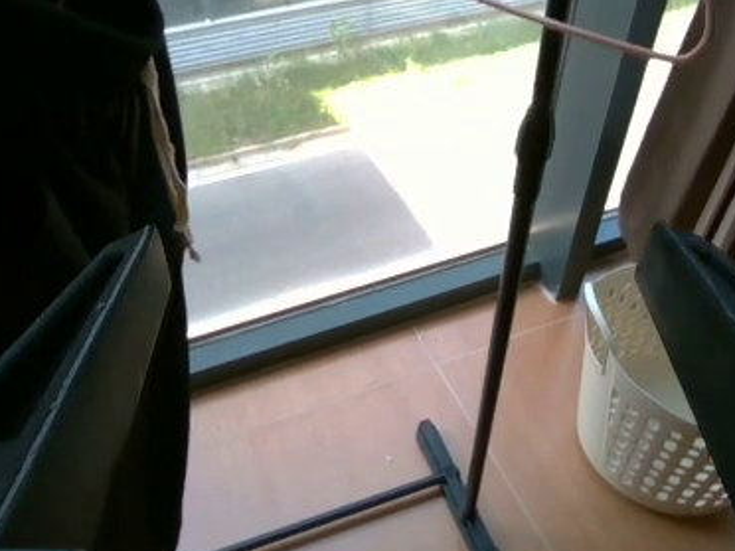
Of the surface at (x=222, y=378) and the surface at (x=692, y=490), which sits deeper in the scene?
the surface at (x=222, y=378)
what is distance of the surface at (x=520, y=95) to the camera
I need it in centimetres.
124 centimetres
Measure the straight-line distance from the surface at (x=692, y=490) to the surface at (x=520, y=95). I need it in centimetres.
77 centimetres
